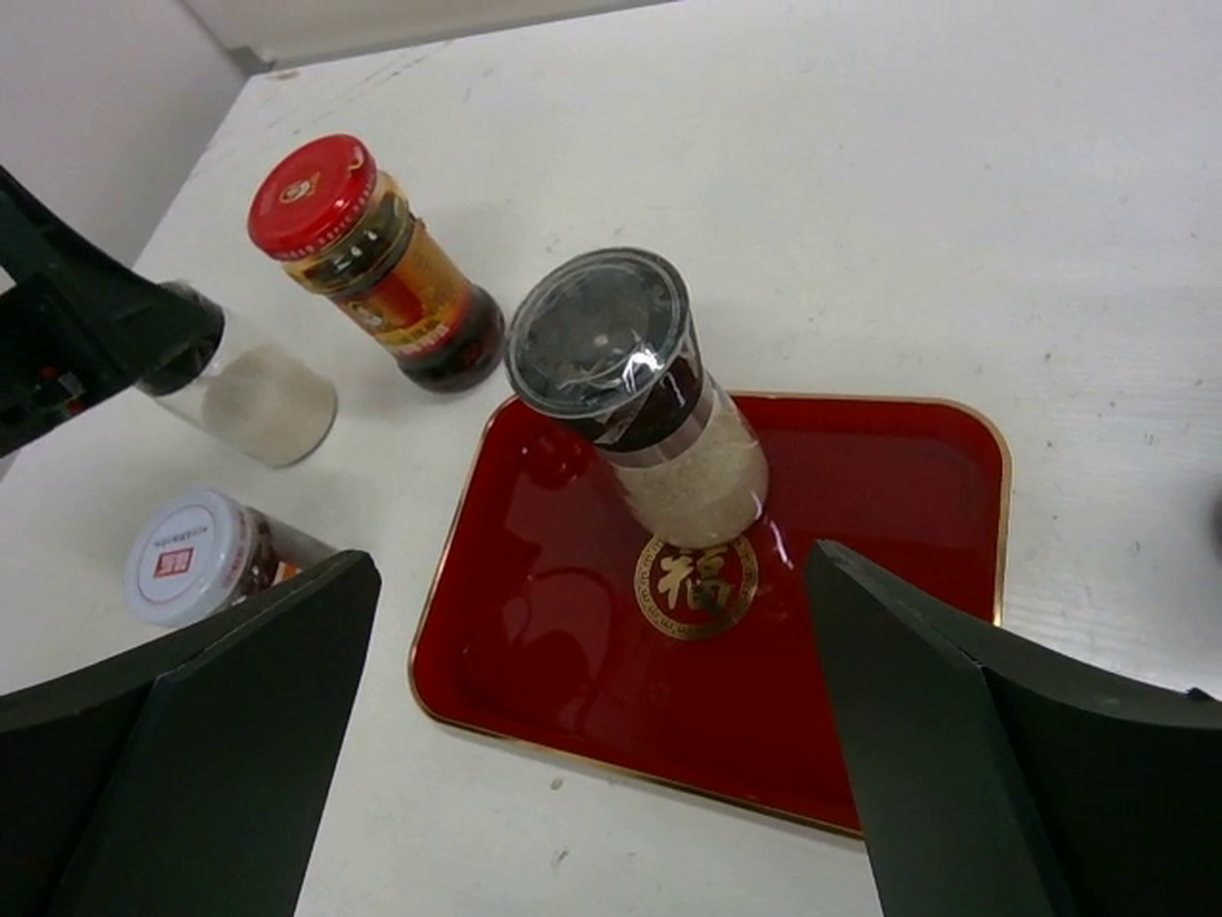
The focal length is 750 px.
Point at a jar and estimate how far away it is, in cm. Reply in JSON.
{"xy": [333, 218], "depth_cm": 31.5}
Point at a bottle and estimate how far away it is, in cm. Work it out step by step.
Pixel: (235, 383)
Edge pixels: (202, 429), (261, 333)
Apparent size = sqrt((261 - 202)^2 + (429 - 333)^2) = 113 px
Physical size ≈ 6.2 cm
Distance from the camera = focal length * physical size / apparent size = 750 * 6.2 / 113 = 41.2 cm
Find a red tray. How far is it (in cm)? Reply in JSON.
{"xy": [562, 639], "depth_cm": 33.8}
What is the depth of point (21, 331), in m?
0.28
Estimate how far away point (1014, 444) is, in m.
0.30
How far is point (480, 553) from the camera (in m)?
0.37
